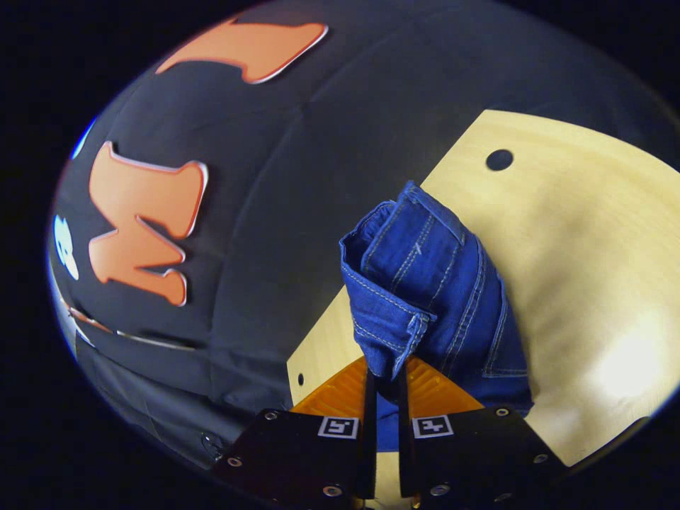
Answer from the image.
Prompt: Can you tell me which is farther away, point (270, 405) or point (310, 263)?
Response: Point (270, 405).

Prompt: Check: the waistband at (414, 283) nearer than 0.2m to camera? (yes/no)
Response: Yes.

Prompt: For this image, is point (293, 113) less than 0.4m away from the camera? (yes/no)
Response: Yes.

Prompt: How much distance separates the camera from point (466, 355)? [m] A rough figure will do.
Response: About 0.12m.

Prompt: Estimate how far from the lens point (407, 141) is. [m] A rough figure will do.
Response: About 0.37m.

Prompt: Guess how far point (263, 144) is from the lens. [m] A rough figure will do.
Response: About 0.29m.

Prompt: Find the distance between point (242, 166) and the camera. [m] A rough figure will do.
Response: About 0.31m.

